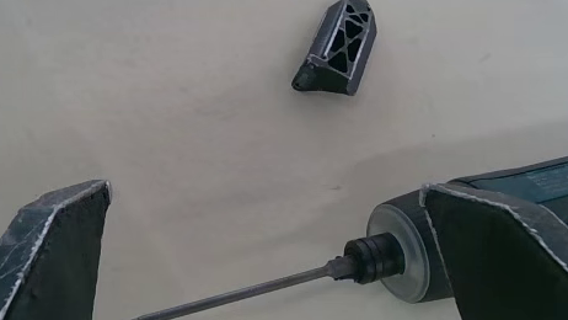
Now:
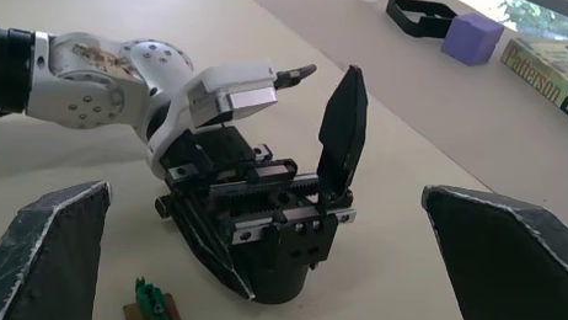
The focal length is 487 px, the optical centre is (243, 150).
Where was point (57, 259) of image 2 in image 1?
on the gripper
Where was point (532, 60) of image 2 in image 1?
out of view
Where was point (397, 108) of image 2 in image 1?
out of view
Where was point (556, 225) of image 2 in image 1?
on the gripper
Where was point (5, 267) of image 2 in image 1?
on the gripper
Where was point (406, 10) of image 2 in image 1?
out of view
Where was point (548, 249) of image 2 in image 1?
on the gripper
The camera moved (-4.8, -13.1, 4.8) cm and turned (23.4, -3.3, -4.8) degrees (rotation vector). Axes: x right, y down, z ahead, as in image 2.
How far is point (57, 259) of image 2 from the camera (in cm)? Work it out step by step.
Match in image 1: it moves with the camera, so can't triangulate
Depth ≈ 7.3 cm
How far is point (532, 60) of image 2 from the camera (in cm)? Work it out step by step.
Match in image 1: out of view, so can't triangulate
Depth ≈ 59.6 cm
